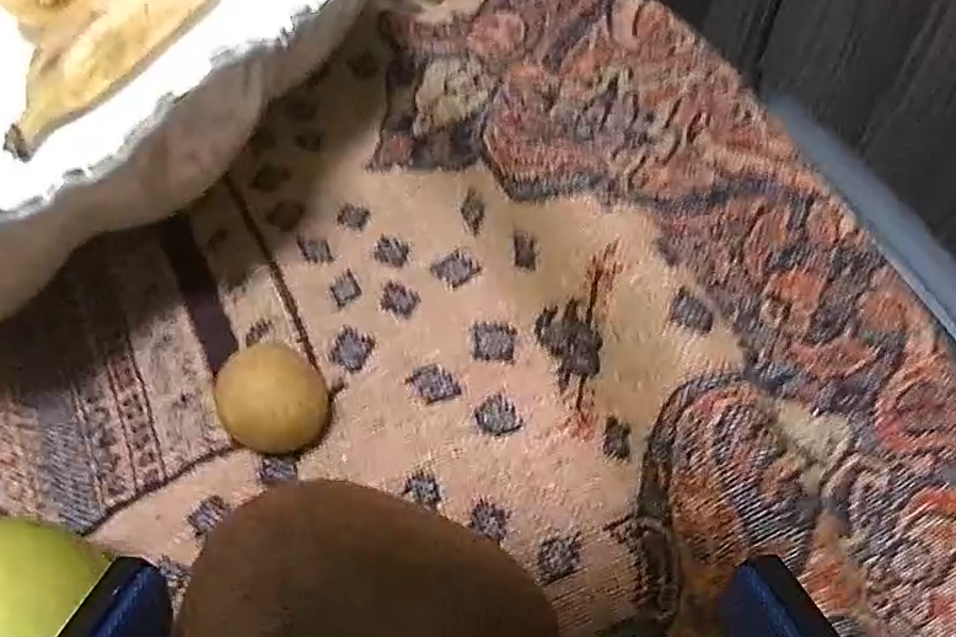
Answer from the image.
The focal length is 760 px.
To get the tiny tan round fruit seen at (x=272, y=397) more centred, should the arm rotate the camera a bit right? No
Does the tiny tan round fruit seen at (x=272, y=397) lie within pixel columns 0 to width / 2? Yes
